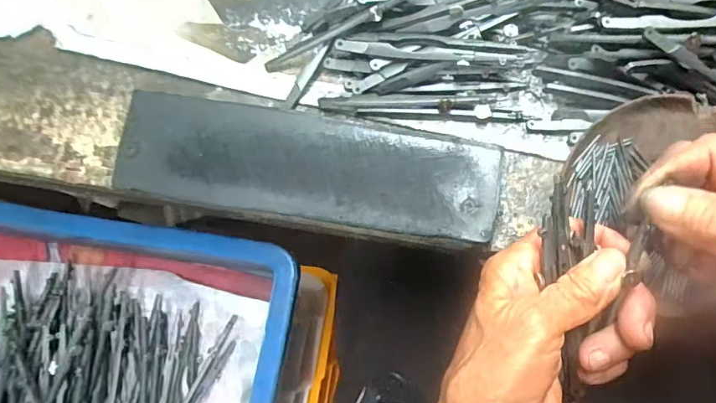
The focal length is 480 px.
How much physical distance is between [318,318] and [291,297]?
1.051 feet

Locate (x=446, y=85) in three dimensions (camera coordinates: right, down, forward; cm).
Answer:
(5.4, -6.8, 28.0)

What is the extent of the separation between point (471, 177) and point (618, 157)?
8.2 cm

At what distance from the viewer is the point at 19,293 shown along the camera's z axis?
388 millimetres

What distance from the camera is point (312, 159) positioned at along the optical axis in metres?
0.28

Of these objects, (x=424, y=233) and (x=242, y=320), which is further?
(x=242, y=320)

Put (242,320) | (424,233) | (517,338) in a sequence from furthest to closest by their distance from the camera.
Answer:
(242,320)
(424,233)
(517,338)

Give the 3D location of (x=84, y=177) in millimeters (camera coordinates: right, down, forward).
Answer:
(-155, -13, 300)

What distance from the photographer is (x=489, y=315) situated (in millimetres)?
188

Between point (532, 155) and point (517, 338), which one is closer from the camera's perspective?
point (517, 338)

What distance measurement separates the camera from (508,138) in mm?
274

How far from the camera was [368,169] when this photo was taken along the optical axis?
27.1 centimetres

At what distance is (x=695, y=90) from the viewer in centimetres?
24.6

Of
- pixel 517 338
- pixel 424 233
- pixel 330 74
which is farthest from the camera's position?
pixel 330 74

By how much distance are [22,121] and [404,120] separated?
225 millimetres

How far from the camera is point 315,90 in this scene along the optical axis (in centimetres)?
29.5

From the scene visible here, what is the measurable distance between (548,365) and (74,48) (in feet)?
1.05

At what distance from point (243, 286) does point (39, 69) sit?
18.6 centimetres

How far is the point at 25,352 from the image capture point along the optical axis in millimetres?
365

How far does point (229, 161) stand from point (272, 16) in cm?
9.8

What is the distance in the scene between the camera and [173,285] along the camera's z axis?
0.39 metres

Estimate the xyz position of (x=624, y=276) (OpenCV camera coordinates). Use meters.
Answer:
(0.114, 0.032, 0.188)

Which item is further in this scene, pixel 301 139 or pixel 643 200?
pixel 301 139
